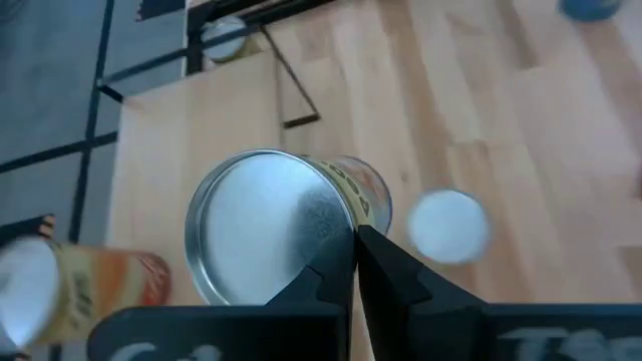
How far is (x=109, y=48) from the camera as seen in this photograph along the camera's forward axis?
2018 millimetres

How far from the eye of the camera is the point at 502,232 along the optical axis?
0.355 m

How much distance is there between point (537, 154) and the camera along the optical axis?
0.367 meters

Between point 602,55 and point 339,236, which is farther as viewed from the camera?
point 602,55

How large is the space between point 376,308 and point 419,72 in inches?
16.54

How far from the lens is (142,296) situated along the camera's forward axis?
0.258 metres

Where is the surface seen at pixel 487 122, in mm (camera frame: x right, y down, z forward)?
(199, -74, 395)

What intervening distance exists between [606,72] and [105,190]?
196.0 centimetres

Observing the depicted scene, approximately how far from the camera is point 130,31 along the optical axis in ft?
6.553

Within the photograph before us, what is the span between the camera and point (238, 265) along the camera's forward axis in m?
0.121

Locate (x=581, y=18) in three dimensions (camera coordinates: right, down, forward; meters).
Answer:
(0.315, -0.203, 0.395)

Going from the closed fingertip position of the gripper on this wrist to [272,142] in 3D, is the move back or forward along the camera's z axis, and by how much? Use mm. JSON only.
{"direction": "forward", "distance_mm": 187}

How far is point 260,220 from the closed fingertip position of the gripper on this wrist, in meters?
0.035

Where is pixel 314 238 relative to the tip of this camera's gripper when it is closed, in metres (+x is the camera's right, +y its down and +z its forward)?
(-0.014, 0.000, 0.003)

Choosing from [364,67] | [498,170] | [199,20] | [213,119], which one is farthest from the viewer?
[199,20]

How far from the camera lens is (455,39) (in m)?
0.440

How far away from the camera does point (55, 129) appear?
76.41 inches

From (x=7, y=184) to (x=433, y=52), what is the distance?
2.549 meters

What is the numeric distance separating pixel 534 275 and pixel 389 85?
11.31 inches

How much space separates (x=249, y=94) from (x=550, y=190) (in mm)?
338

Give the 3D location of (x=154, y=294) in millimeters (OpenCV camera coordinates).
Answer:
(-141, 92, 268)

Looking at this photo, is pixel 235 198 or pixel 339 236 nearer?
pixel 339 236

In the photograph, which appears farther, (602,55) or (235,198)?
(602,55)

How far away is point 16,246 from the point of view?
215mm

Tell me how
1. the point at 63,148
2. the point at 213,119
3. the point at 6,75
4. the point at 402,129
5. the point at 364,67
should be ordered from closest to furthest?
1. the point at 213,119
2. the point at 402,129
3. the point at 364,67
4. the point at 63,148
5. the point at 6,75

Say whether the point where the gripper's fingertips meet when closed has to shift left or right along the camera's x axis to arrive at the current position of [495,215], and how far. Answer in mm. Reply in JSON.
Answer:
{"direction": "right", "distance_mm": 181}

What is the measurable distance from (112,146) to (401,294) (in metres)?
2.052
